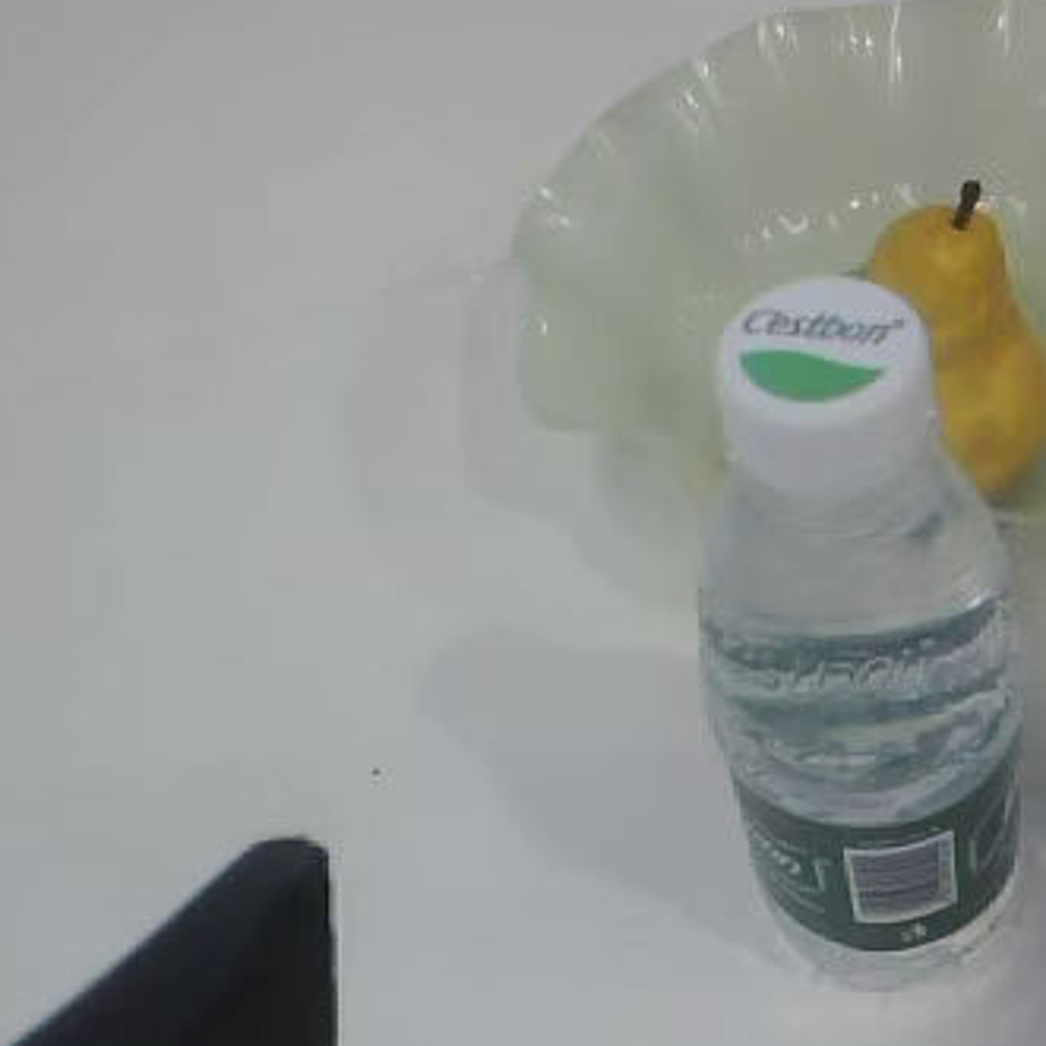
breadth of the bottle at 857,633 (centimetres) = 5.5
the white cap aperture needed (centimetres) = 3.0
camera-to-white cap distance (centimetres) = 22.6
3D dist the bottle at 857,633 to the white cap at 823,368 (centimetres) = 4.9
